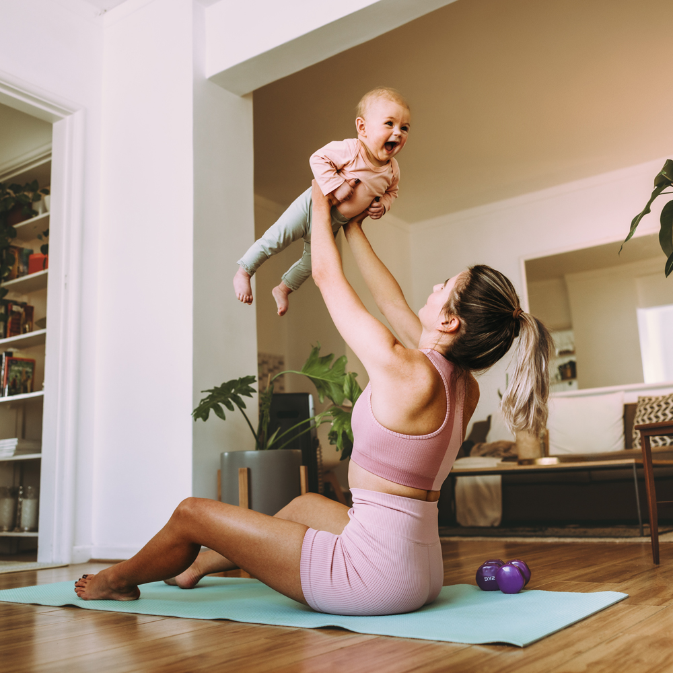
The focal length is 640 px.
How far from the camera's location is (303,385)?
6.28 m

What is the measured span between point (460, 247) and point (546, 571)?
180 inches

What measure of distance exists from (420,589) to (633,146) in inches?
193

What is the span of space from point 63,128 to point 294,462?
2.25 meters

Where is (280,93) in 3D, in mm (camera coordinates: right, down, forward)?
(-378, -1656, 4383)

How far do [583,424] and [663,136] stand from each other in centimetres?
242

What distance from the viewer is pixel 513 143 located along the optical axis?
5.24 meters

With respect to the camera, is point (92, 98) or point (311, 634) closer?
point (311, 634)

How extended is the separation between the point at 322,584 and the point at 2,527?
318cm

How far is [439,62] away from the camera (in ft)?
13.6

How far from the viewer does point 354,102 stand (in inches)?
180

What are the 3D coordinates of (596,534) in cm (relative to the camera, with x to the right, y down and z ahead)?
(158, 120, 391)

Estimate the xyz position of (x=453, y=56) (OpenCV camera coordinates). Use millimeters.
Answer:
(743, -1784, 4098)

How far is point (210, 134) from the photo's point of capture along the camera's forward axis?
328 cm

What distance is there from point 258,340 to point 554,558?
377cm

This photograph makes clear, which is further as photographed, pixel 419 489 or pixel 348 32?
pixel 348 32

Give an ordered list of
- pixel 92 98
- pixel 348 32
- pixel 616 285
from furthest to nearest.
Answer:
1. pixel 616 285
2. pixel 92 98
3. pixel 348 32

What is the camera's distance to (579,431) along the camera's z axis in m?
5.05

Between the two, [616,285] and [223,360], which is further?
[616,285]

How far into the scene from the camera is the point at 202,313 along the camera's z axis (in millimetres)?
3049

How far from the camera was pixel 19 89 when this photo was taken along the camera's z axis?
3217 mm

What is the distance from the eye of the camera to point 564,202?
19.6ft

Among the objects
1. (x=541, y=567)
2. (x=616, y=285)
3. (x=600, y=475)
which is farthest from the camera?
(x=616, y=285)
